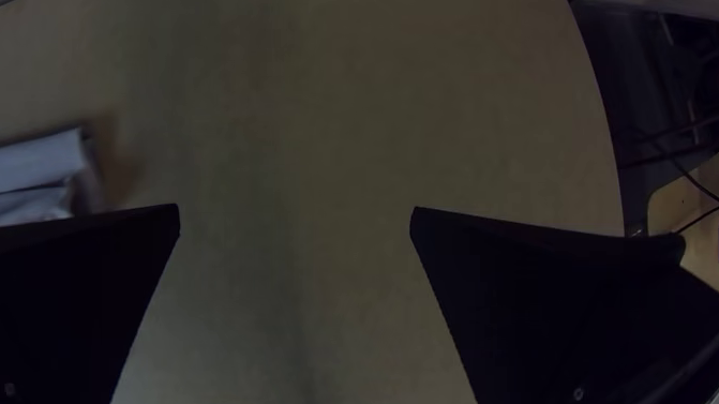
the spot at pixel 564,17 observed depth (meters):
0.311
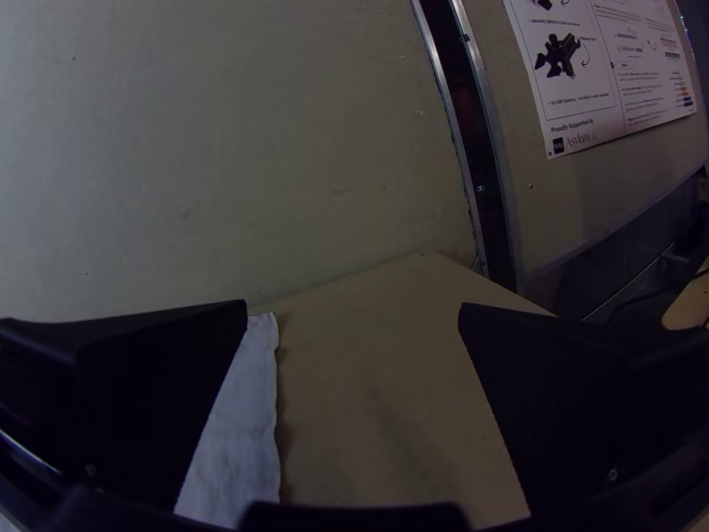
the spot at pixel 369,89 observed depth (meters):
0.519
